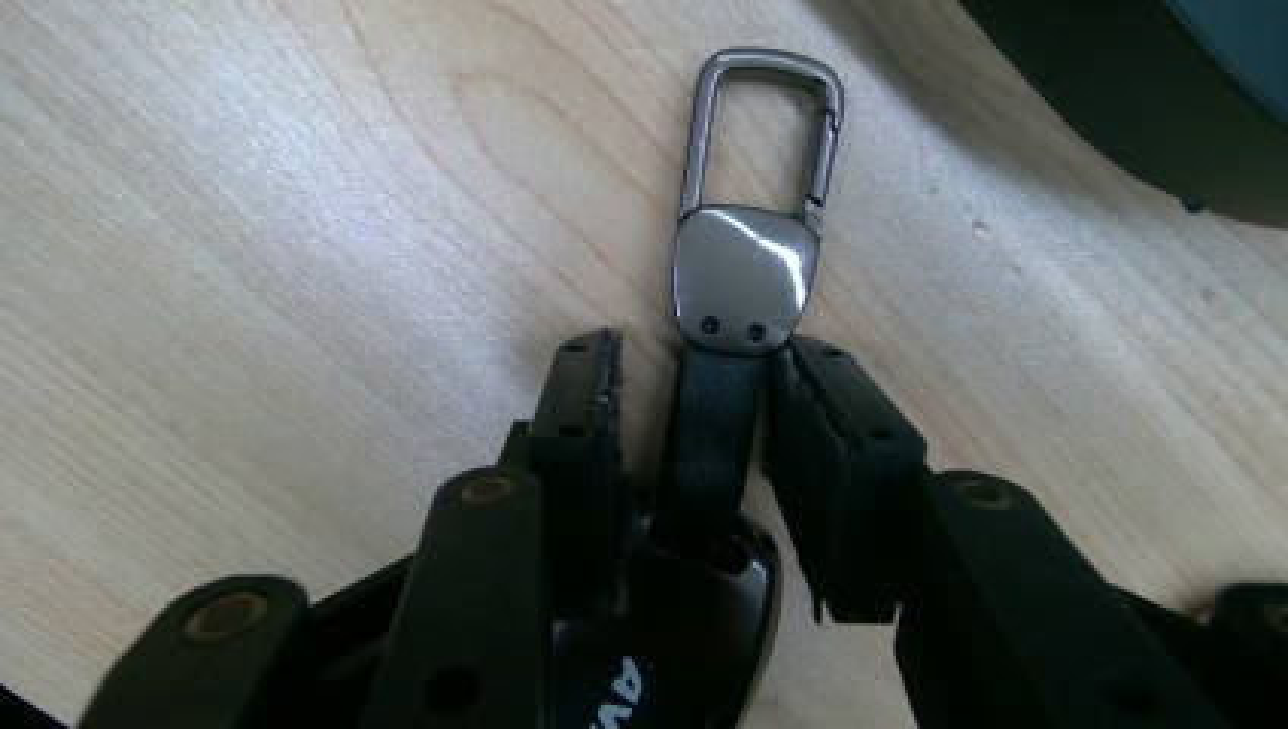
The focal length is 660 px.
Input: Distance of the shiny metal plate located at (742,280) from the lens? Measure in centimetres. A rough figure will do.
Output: From where the picture was taken, the shiny metal plate located at (742,280) is about 8 cm away.
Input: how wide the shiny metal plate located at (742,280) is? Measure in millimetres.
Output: To grasp the shiny metal plate located at (742,280), the gripper must open about 18 mm.
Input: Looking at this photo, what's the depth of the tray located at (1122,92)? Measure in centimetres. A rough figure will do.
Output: The estimated depth of the tray located at (1122,92) from the camera is 8 cm.
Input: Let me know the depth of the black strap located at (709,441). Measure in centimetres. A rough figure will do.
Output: From the viewpoint of this photo, the black strap located at (709,441) is 9 cm away.
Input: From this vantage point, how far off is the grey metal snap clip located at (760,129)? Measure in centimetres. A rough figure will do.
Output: The camera is separated from the grey metal snap clip located at (760,129) by 10 cm.
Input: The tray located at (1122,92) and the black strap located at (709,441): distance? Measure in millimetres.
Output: The distance of the tray located at (1122,92) from the black strap located at (709,441) is about 69 mm.
